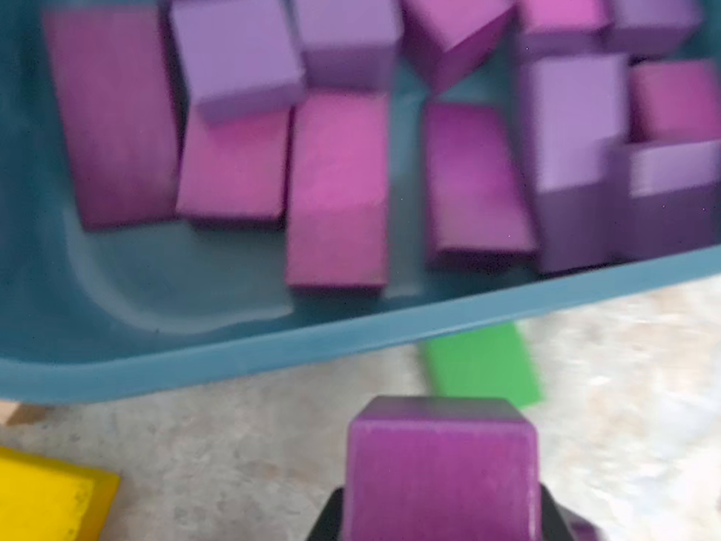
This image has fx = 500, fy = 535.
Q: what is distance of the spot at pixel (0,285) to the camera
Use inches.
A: 5.0 inches
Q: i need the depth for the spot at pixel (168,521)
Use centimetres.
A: 14.8 centimetres
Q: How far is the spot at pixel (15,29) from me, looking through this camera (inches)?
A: 6.0 inches
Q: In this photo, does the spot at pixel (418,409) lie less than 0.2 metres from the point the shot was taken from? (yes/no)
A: yes
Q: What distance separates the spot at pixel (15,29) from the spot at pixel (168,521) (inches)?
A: 5.3 inches
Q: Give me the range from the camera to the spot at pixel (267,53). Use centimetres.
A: 14.0 centimetres
